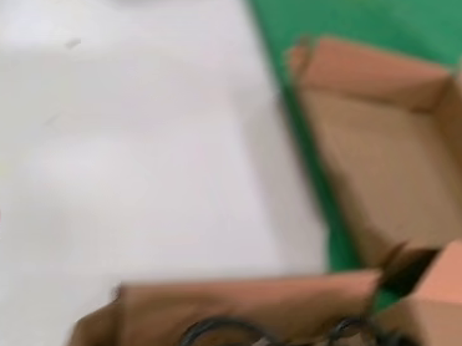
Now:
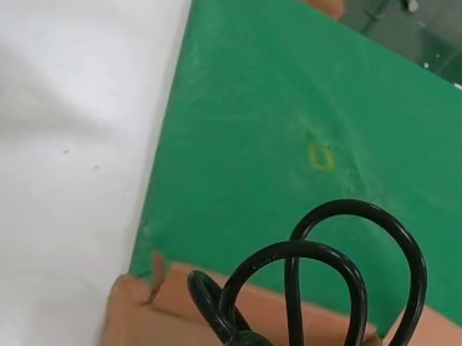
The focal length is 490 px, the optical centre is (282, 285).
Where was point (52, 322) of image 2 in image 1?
[246, 101]
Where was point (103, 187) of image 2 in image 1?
[228, 22]
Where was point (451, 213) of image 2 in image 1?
[458, 20]
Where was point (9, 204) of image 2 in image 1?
[179, 37]
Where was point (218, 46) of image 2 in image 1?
out of view
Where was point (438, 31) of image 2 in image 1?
out of view
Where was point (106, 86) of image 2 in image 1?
out of view
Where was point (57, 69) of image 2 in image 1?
out of view
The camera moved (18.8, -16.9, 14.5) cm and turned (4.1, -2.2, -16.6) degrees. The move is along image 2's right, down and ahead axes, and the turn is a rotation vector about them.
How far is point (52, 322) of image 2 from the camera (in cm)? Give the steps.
Match in image 1: (246, 101)
Lens distortion: small
Without the rotation = (246, 101) rotated by (-4.1, 2.2, 16.6) degrees = (313, 140)
Shift in x = 313 - 52 = 261 px
Pixels from centre = 313 - 282 = 31 px
Depth = (focal length * move right - pixels from centre * move ahead) / shift = (490 * 18.8 - 31 * 14.5) / 261 = (9212 - 449.5) / 261 = 8762.5 / 261 = 33.6 cm
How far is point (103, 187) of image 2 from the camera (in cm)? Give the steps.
Match in image 1: (228, 22)
Lens distortion: small
Without the rotation = (228, 22) rotated by (-4.1, 2.2, 16.6) degrees = (318, 64)
Shift in x = 318 - 103 = 215 px
Pixels from centre = 318 - 282 = 36 px
Depth = (focal length * move right - pixels from centre * move ahead) / shift = (490 * 18.8 - 36 * 14.5) / 215 = (9212 - 522) / 215 = 8690 / 215 = 40.4 cm
